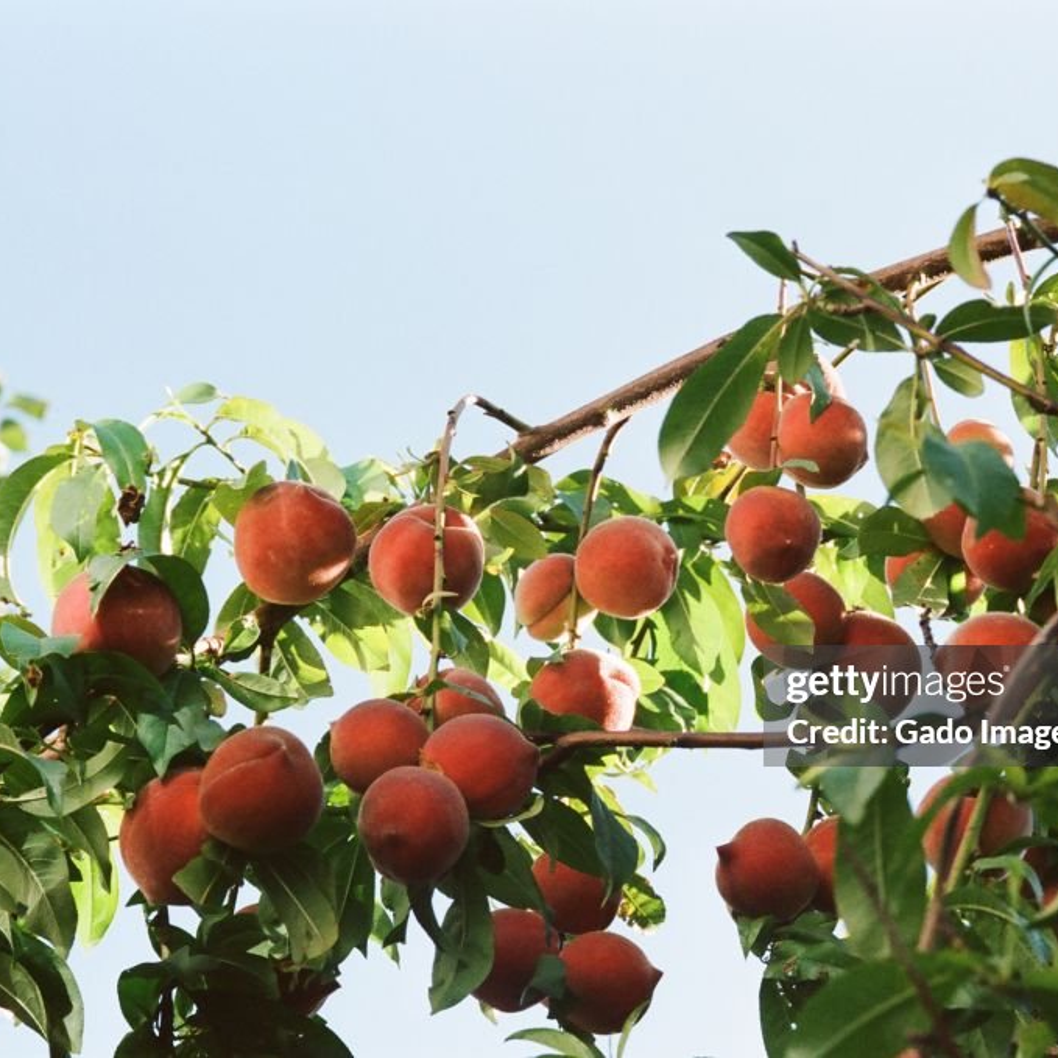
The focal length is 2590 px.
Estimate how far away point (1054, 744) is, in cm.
148.6
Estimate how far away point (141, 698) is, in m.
1.553
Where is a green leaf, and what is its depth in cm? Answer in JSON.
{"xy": [879, 871], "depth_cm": 112.6}
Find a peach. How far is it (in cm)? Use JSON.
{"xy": [162, 835], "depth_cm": 151.8}
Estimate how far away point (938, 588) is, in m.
1.653
